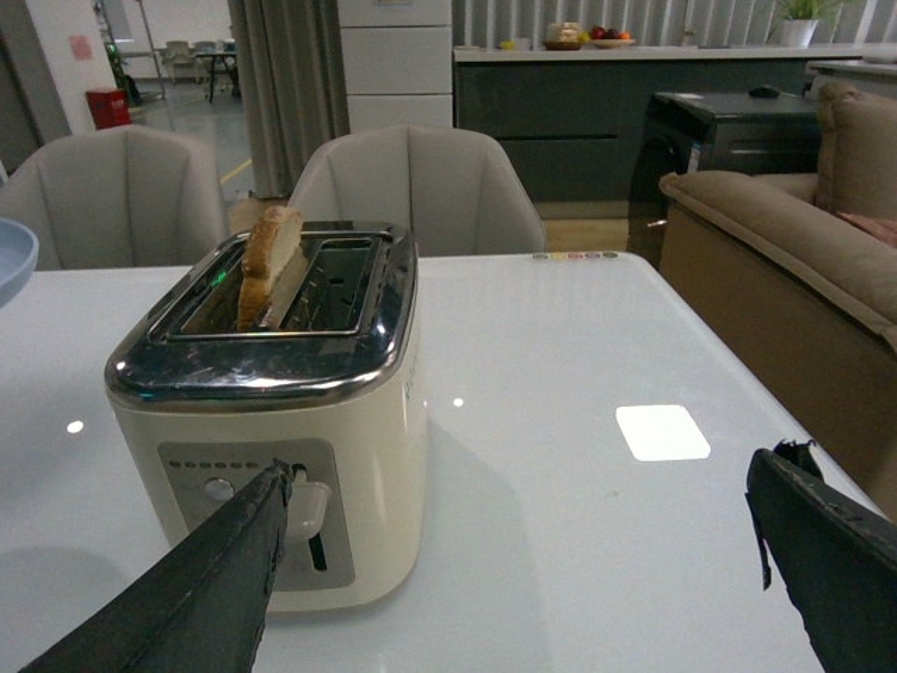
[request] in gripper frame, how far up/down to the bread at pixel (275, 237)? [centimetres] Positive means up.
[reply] -4.4
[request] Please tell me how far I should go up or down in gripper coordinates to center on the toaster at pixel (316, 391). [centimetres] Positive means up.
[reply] -7.8
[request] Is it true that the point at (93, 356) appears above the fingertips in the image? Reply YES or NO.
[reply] YES.
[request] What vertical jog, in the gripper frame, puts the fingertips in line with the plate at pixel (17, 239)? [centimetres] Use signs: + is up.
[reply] -5.7
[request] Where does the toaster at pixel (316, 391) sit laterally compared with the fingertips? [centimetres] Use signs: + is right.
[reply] -7.0
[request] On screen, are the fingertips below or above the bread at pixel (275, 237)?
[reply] Below.
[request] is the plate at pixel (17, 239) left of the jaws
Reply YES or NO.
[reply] YES.
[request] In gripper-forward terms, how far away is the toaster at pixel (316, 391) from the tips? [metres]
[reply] 0.135
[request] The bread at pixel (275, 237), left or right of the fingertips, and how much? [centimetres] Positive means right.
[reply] -11.4
